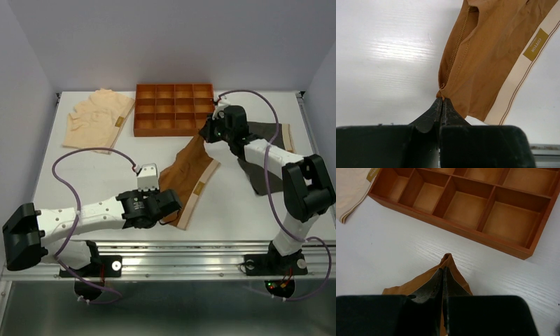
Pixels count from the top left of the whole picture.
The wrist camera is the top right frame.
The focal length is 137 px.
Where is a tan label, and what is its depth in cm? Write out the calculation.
Location: (535, 44)
Endpoints: (528, 57), (545, 32)
Span in the image = √((545 - 528)² + (57 - 32)²) = 30 px
Actual span ≈ 5.5 cm
Distance from the camera = focal length · actual span / span in the image = 137 · 5.5 / 30 = 25.1 cm
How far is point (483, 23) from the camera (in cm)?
15.3
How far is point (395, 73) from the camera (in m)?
0.234
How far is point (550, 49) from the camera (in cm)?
25.5
